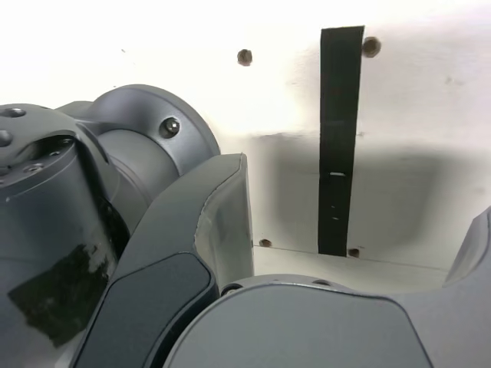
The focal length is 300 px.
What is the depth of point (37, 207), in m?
0.106
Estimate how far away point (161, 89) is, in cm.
18.6
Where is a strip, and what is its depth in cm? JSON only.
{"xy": [338, 138], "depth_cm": 17.2}
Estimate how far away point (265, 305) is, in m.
0.059
